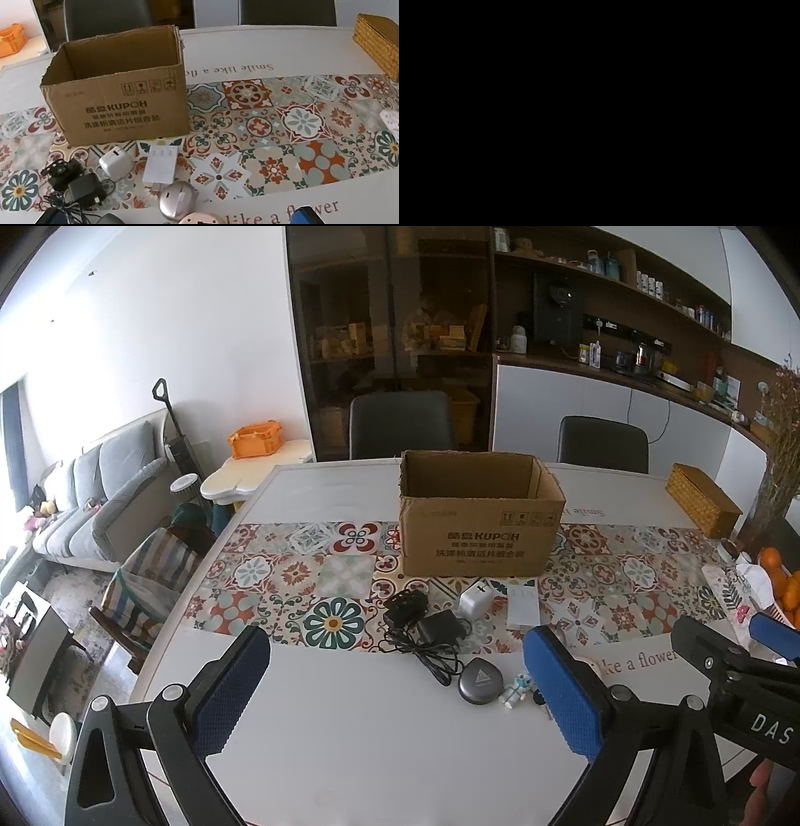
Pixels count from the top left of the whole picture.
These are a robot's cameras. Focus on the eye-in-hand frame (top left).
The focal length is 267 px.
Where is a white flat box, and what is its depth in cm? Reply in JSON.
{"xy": [160, 167], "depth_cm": 42.2}
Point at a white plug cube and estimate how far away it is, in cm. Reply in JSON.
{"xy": [114, 165], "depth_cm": 40.5}
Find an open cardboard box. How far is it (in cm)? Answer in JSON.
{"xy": [119, 92], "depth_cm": 39.7}
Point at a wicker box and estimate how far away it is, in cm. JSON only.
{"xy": [391, 47], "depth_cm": 52.2}
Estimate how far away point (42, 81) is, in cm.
39.1
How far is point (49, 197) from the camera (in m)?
0.39
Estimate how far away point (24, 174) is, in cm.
45.6
